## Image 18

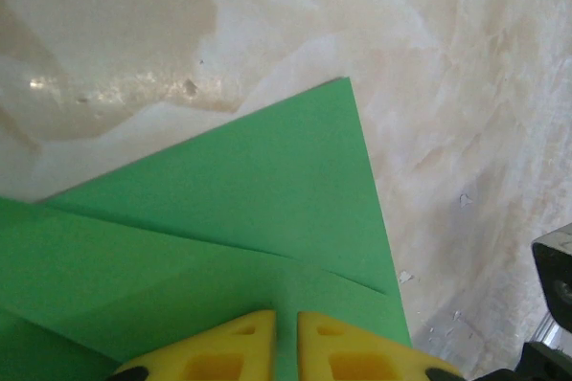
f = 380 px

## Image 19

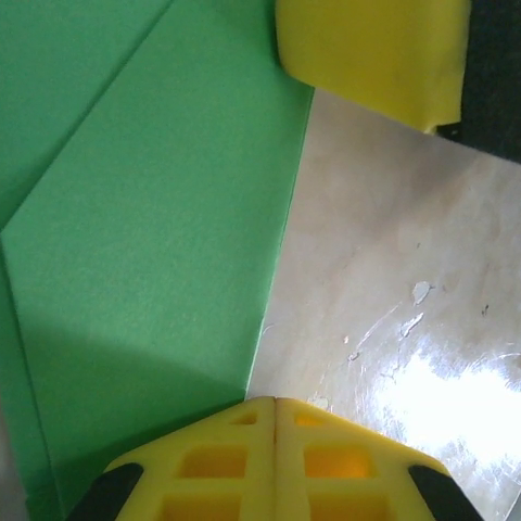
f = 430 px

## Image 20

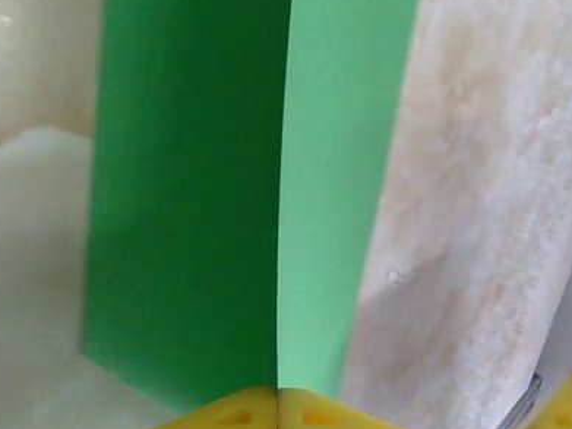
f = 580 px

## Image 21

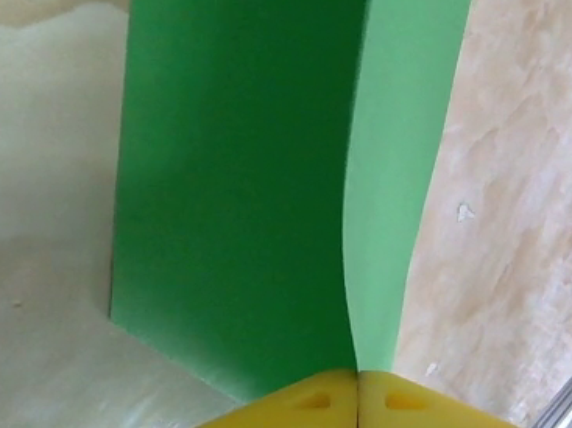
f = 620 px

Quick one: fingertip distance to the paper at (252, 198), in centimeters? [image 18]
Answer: About 3.6cm straight-line.
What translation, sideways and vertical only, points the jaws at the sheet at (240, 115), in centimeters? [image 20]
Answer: Shift it 0.6cm left and 4.5cm up.
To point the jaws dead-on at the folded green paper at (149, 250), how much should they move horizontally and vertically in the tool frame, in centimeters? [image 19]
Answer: The move is 2.2cm left and 4.2cm up.
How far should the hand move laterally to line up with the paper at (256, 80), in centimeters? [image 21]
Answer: 1.4cm left.
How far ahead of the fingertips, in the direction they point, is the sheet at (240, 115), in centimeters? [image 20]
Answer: 1.8cm.
